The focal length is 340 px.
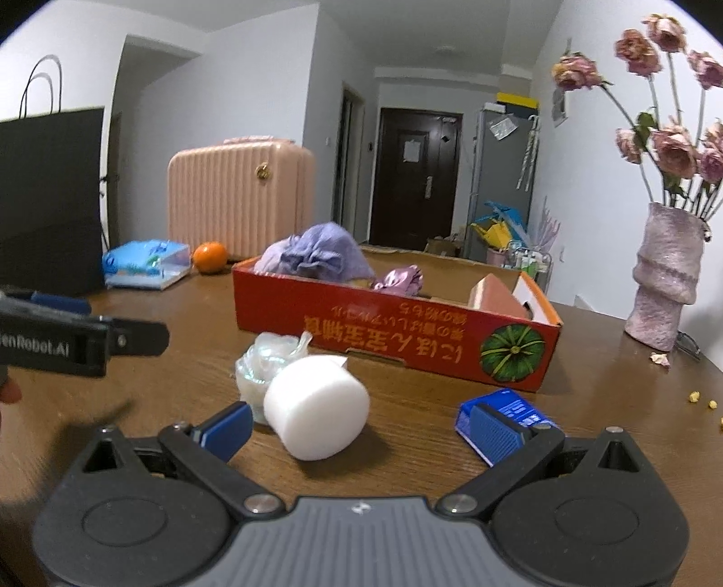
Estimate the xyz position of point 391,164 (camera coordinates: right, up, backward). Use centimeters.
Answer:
(41.1, 233.5, -446.1)

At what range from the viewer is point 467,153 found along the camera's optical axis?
13.454 ft

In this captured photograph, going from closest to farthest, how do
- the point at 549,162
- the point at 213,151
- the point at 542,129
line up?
the point at 213,151
the point at 549,162
the point at 542,129

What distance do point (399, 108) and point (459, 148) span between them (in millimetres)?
1039

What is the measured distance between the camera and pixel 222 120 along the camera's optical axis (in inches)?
101.95

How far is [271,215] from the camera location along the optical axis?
0.552 m

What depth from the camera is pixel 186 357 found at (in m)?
0.294

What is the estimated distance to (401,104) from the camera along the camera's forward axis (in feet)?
13.174

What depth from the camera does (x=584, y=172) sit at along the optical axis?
1302 millimetres

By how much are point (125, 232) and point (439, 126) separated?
447.4 centimetres

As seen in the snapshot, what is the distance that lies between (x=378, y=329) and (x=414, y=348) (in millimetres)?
37

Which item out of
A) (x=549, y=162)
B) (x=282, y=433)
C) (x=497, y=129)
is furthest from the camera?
(x=497, y=129)

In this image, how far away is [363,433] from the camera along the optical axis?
22.7 centimetres

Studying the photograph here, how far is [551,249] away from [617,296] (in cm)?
102.2

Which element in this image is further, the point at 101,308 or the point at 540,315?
the point at 101,308

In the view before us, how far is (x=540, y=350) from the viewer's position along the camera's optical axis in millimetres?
267

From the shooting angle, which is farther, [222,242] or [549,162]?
[549,162]

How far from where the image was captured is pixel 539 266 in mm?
1787

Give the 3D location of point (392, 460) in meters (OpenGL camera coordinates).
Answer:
(0.019, -0.087, -0.205)

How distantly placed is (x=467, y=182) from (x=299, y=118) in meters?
2.720

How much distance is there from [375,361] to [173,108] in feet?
12.871

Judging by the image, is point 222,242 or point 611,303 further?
point 611,303

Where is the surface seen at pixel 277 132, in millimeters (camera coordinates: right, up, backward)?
(-745, 1704, -2536)
